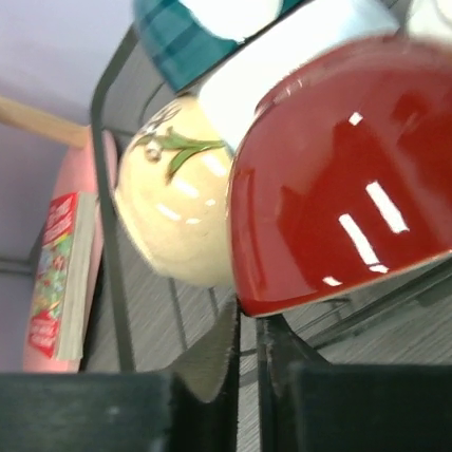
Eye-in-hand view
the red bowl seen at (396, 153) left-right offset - 3.5 cm right
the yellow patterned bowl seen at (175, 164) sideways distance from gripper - 3.7 cm left
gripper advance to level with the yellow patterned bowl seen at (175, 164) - 7.7 cm
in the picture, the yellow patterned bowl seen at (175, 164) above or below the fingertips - above
